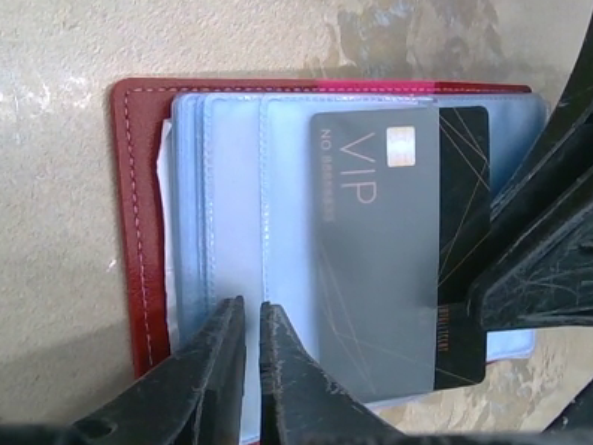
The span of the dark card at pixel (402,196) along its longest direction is 8 cm.
